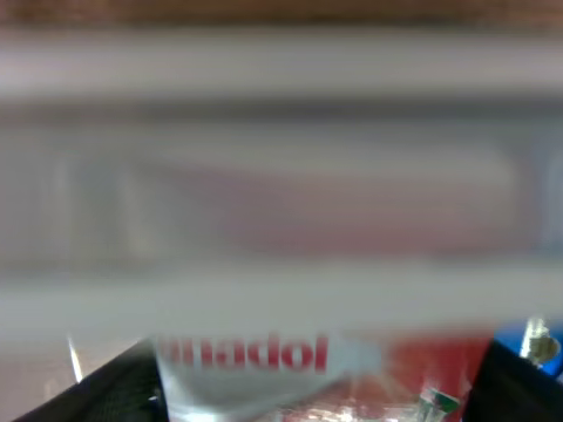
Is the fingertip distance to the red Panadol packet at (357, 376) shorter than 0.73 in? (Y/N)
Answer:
N.
